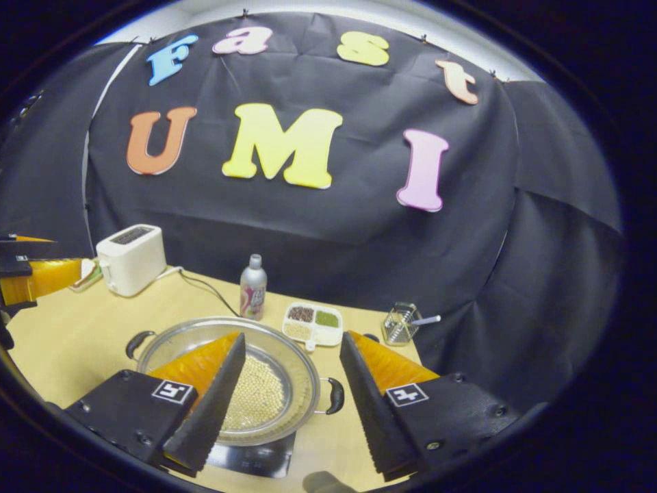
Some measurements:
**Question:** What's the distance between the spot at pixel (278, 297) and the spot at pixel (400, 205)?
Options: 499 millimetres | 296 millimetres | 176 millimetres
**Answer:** 499 millimetres

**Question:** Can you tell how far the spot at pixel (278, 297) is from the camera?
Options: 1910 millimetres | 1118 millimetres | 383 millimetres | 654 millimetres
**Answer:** 654 millimetres

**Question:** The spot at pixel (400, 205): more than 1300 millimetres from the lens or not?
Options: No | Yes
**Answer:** No

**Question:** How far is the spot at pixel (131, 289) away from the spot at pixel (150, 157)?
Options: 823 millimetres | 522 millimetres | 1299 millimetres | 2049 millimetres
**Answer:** 522 millimetres

